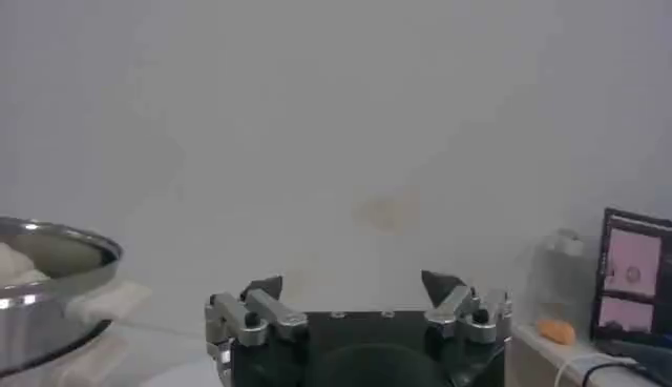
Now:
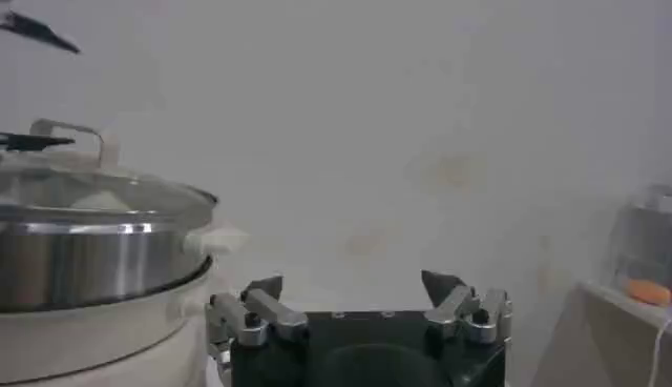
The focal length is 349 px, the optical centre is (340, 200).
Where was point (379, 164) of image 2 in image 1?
[310, 205]
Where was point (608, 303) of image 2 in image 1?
[522, 341]
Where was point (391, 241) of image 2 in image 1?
[321, 281]
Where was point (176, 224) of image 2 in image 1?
[60, 292]
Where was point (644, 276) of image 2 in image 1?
[556, 312]
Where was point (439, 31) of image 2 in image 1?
[367, 79]
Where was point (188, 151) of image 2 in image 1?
[115, 188]
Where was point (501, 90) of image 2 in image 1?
[425, 138]
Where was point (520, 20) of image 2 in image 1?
[442, 73]
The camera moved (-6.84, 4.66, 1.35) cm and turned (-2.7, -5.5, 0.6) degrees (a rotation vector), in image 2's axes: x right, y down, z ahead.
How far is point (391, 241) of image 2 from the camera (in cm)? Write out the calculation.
In image 1: (321, 281)
Lens distortion: small
With the camera's turn undone = (321, 281) rotated by (2.7, 5.5, -0.6) degrees = (355, 264)
Disparity in x = 355 − 391 = -36 px
Pixels from centre = 355 − 340 = 15 px
Depth = (focal length × move right − pixels from centre × move ahead) / disparity = (349 × (-6.84) − 15 × 1.35) / (-36) = (-2387.16 − 20.25) / (-36) = -2407.41 / (-36) = 66.9 cm
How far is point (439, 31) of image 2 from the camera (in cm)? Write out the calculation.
In image 1: (367, 79)
Lens distortion: small
With the camera's turn undone = (367, 79) rotated by (2.7, 5.5, -0.6) degrees = (400, 58)
Disparity in x = 400 − 439 = -39 px
Pixels from centre = 400 − 340 = 60 px
Depth = (focal length × move right − pixels from centre × move ahead) / disparity = (349 × (-6.84) − 60 × 1.35) / (-39) = (-2387.16 − 81) / (-39) = -2468.16 / (-39) = 63.3 cm
